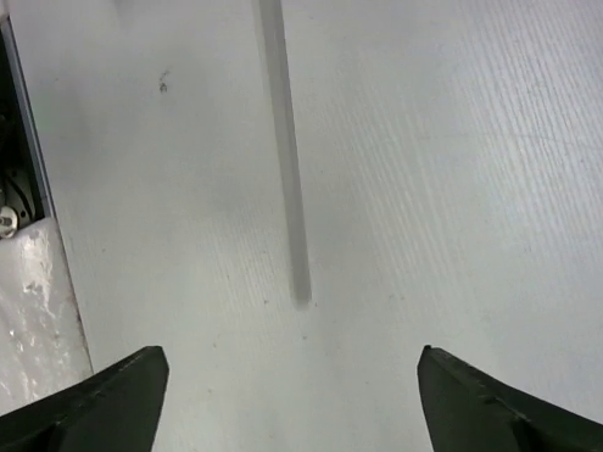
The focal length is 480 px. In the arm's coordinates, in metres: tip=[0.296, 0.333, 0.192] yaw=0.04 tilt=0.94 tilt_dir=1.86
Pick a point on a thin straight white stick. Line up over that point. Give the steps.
Thin straight white stick: at (271, 39)
Going straight down, the gripper lands at: (384, 331)
Gap right in the picture ≈ -0.079 m
Gap up in the picture ≈ 0.216 m
Picture right, in the arm's axes = (cos(yaw), sin(yaw)) = (cos(0.04), sin(0.04)) = (0.999, 0.040)
Picture up, in the arm's axes = (-sin(yaw), cos(yaw)) = (-0.040, 0.999)
Move = gap right · picture right + gap up · picture up = -0.079 · (0.999, 0.040) + 0.216 · (-0.040, 0.999) = (-0.088, 0.213) m
New position = tip + move = (0.296, 0.333) + (-0.088, 0.213) = (0.208, 0.546) m
Length of the move = √((-0.088)² + 0.213²) = 0.230 m
Lined up already (within 0.02 m)? 0.230 ≥ 0.02, so no
